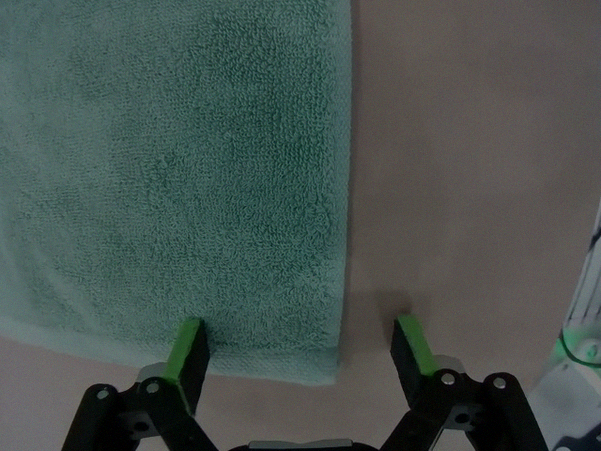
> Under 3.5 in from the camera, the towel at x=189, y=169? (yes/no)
No
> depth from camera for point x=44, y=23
3.8 in
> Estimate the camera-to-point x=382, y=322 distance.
5.6 in
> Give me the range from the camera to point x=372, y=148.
4.6 in
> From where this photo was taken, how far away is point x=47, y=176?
4.8 in
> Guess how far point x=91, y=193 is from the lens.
4.9 in
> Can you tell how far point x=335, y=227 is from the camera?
5.0 in
